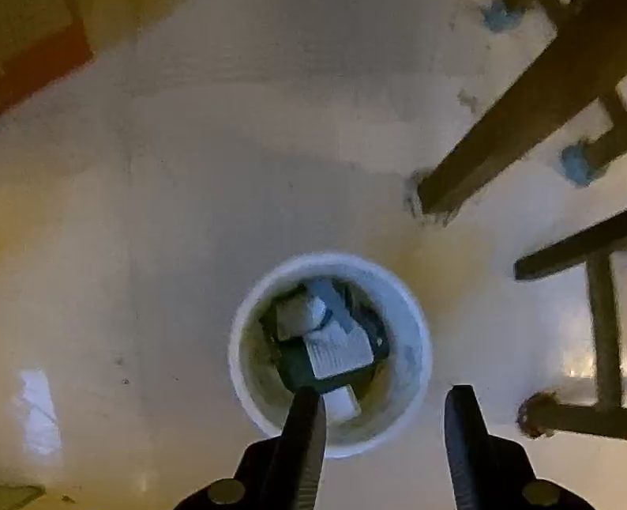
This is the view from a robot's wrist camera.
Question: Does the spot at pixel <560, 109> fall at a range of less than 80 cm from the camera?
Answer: Yes.

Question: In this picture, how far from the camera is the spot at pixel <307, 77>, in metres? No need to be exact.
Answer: 0.63 m.

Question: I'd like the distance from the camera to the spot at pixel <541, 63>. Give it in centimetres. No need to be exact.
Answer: 33 cm.

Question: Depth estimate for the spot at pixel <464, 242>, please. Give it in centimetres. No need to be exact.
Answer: 61 cm.

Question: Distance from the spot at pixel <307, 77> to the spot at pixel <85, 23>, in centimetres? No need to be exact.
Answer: 35 cm.

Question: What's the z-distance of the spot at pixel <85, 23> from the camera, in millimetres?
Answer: 609 mm.

